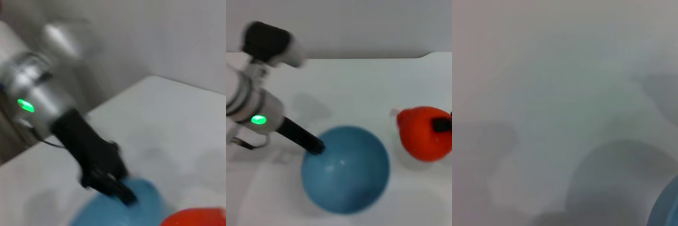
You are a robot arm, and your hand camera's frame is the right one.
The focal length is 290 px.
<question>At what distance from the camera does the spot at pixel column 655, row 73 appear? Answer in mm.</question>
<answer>327 mm</answer>
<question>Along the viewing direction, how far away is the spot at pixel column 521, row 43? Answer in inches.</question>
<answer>11.9 in</answer>
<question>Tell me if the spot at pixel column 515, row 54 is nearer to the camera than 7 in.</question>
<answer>no</answer>
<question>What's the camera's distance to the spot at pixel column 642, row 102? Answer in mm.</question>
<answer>306 mm</answer>
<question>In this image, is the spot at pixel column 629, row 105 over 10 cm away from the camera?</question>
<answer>yes</answer>
